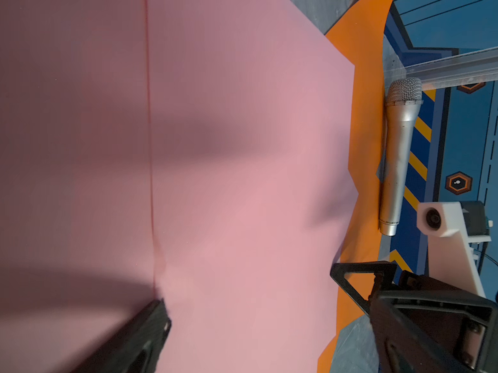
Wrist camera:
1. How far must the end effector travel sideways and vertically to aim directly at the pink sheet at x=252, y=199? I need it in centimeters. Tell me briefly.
Move 1.1 cm left and 2.4 cm up.
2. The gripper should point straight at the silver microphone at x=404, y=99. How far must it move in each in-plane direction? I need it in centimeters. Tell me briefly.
Shift it 18.9 cm right and 5.7 cm up.
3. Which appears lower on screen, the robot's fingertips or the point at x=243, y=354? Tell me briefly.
In the image, the point at x=243, y=354 appears lower than the robot's fingertips.
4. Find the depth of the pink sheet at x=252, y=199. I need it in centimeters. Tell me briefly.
The pink sheet at x=252, y=199 sits about 13.1 cm away.
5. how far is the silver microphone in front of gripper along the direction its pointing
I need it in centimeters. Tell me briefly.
Something like 26.3 cm.
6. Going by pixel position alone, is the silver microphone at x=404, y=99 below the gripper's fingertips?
No.
